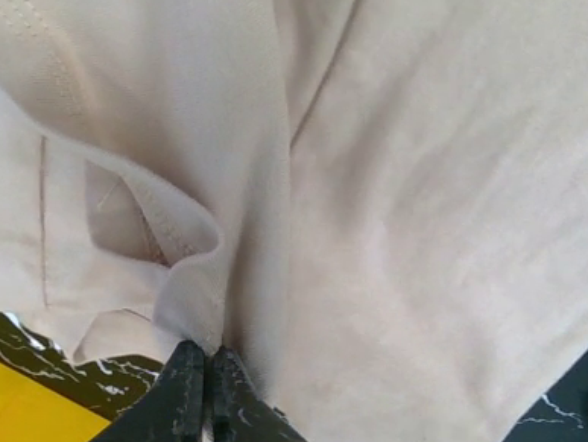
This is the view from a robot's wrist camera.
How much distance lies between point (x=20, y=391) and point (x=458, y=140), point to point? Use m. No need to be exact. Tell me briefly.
Just about 0.24 meters.
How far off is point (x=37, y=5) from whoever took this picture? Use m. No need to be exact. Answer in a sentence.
It's roughly 0.15 meters from the lens.
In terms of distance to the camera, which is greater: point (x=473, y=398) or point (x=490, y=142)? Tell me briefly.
Farther: point (x=473, y=398)
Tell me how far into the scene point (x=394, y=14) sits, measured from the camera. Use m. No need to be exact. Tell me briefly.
Close to 0.16 meters.
